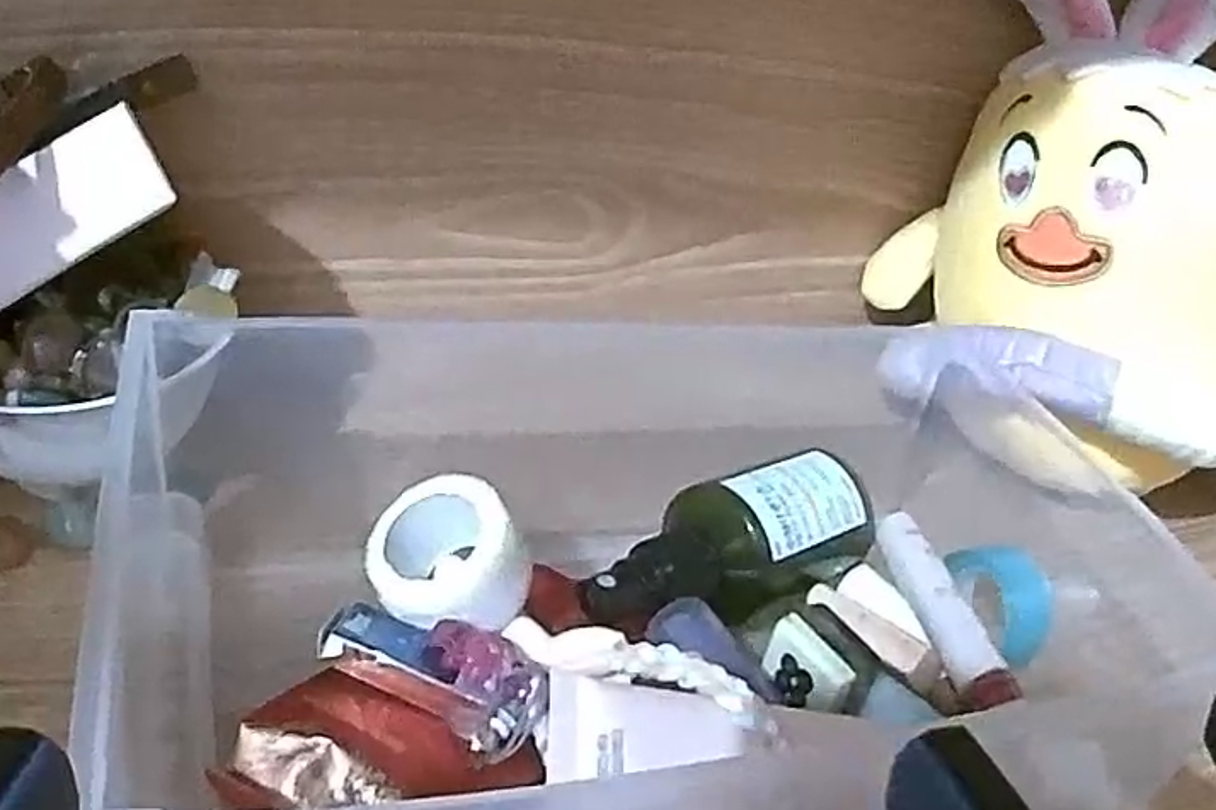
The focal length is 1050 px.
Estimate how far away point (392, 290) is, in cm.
39.5
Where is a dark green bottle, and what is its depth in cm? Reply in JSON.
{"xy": [753, 536], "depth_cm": 27.3}
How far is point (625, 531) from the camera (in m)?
0.334
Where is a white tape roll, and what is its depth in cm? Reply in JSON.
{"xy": [441, 552], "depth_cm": 26.4}
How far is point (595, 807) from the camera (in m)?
0.153
